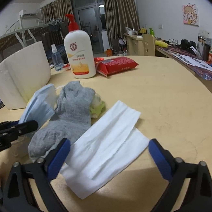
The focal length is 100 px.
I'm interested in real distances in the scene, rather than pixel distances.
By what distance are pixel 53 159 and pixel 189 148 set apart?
175 mm

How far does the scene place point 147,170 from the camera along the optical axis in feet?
0.32

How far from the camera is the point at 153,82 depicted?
9.29 inches

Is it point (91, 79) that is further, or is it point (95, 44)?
point (95, 44)

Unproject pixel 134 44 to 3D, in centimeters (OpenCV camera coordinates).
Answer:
(49.7, -111.6, 151.0)

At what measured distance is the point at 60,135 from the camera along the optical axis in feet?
0.40

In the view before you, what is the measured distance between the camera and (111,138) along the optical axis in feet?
0.40

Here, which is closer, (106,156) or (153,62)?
(106,156)

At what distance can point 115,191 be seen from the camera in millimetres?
84

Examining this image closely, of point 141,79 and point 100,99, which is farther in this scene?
point 141,79

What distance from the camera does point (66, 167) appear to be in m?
0.10

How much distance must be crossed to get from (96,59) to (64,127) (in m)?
0.32

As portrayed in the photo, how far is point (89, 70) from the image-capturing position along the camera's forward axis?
26.9 cm

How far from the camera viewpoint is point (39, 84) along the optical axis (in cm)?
27.1

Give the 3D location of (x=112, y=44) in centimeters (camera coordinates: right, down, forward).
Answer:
(19.6, -194.2, 272.0)

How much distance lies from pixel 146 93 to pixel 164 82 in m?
0.09

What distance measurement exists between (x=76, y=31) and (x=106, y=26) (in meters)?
3.47

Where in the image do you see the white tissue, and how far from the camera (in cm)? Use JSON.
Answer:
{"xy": [107, 146], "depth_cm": 11.6}
